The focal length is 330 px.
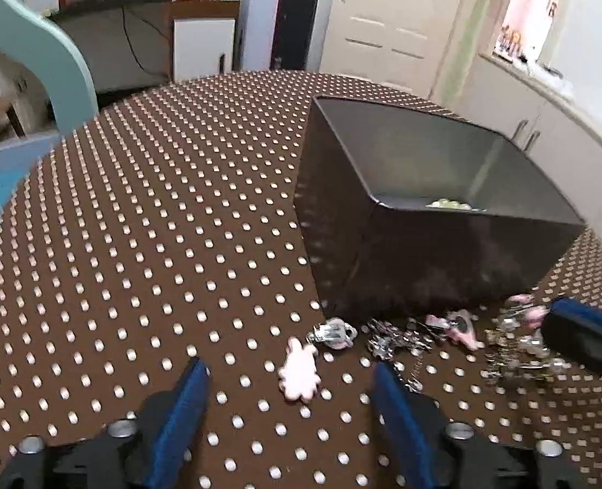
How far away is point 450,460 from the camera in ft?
0.199

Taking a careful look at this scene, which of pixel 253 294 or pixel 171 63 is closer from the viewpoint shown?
pixel 253 294

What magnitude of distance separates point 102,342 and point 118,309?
0.059 feet

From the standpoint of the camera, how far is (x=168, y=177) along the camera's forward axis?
208 millimetres

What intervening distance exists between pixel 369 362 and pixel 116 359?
111mm

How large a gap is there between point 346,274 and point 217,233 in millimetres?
82

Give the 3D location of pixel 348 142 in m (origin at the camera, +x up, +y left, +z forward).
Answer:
(0.060, -0.028, 0.188)

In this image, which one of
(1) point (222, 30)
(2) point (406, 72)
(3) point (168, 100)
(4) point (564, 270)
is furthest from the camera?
(2) point (406, 72)

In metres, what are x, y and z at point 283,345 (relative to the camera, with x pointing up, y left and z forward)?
(-0.043, 0.007, 0.138)

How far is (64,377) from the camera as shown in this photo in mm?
106

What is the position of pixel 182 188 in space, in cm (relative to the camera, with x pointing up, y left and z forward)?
(3.7, 7.5, 20.1)

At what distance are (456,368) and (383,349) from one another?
4.2 cm

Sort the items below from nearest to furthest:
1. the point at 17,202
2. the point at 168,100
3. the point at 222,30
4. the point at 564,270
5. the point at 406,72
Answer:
the point at 17,202 → the point at 564,270 → the point at 168,100 → the point at 222,30 → the point at 406,72

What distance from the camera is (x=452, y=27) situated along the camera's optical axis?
1751mm

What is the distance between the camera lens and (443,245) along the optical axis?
0.398 feet

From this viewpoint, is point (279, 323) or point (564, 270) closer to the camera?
point (279, 323)

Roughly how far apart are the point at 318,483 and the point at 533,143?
1176 mm

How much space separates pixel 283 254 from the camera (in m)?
0.175

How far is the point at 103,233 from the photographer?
0.165 meters

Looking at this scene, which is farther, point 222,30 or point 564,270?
point 222,30

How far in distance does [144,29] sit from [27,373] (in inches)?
86.03

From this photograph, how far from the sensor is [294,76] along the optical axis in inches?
15.62

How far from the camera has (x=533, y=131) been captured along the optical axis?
86.3 centimetres
